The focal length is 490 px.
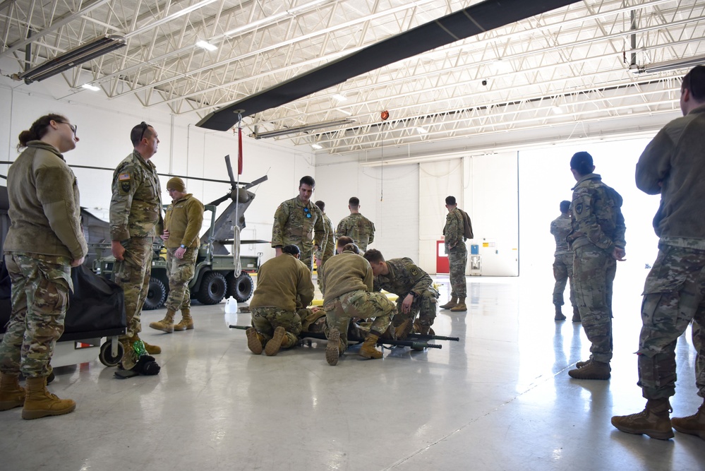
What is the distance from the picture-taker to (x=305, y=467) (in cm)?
184

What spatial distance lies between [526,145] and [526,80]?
2779mm

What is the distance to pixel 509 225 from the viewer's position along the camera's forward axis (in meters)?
19.1

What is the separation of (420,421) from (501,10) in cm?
230

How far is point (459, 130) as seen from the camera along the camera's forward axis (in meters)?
17.9

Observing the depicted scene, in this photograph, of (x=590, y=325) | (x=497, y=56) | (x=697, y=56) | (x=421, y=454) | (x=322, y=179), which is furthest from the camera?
(x=322, y=179)

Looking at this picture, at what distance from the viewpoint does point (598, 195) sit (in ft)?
11.1

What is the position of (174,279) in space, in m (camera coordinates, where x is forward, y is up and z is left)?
(5.14, -0.47, 1.88)

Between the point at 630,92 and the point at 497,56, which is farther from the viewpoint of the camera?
the point at 630,92

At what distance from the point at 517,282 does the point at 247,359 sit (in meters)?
12.8

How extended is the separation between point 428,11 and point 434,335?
10.1 meters

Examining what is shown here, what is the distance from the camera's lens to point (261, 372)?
3.35 metres

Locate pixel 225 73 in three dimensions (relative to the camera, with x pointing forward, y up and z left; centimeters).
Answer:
(1381, 458, 360)

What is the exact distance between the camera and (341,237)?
427 cm

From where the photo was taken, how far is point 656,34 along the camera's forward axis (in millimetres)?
12234

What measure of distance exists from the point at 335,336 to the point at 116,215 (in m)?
1.75

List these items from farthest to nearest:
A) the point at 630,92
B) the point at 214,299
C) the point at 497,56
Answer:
the point at 630,92 > the point at 497,56 > the point at 214,299

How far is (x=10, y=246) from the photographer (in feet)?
7.95

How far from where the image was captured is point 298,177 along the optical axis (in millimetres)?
22344

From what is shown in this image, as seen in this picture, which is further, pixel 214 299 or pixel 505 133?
pixel 505 133

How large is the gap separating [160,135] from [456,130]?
34.6 ft

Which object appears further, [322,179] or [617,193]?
[322,179]

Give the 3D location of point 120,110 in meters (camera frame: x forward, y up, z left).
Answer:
(15.50, 3.97, 7.39)
